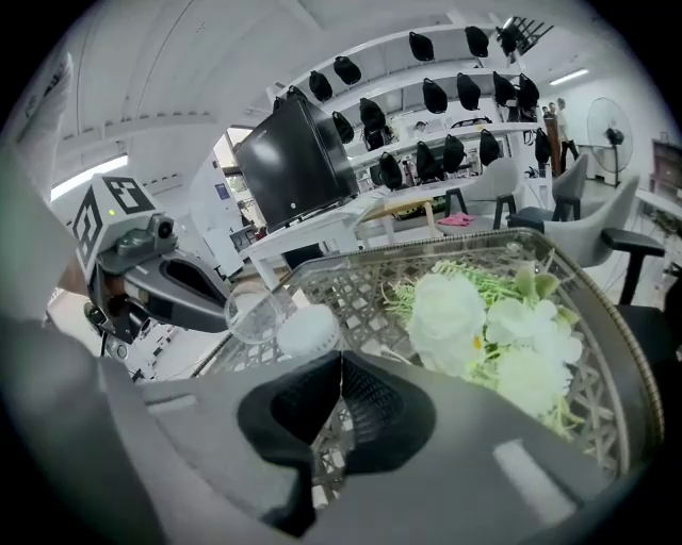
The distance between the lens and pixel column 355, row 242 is 0.532 m.
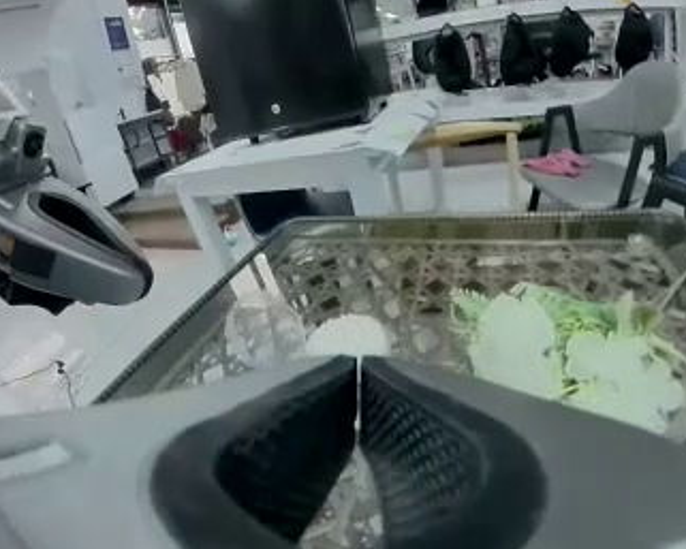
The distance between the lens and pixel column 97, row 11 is 2.543 m.
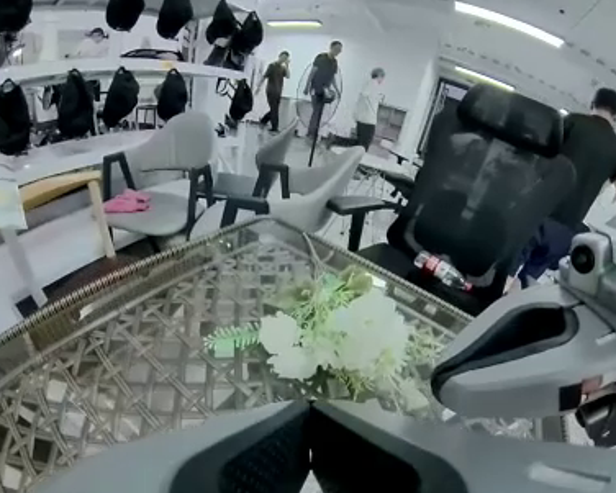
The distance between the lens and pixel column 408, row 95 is 4.089 m.
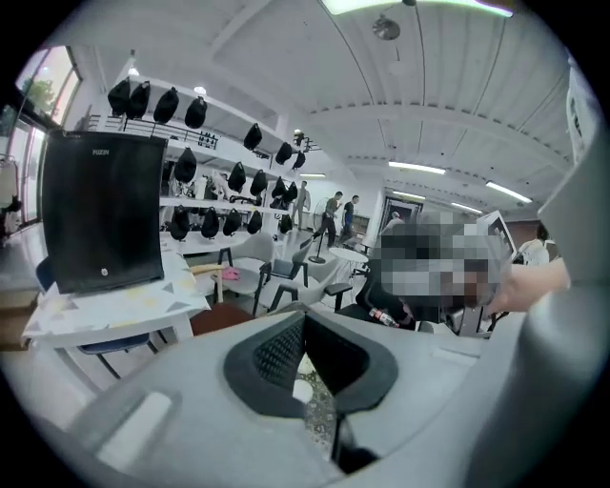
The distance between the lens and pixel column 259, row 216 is 1.476 m.
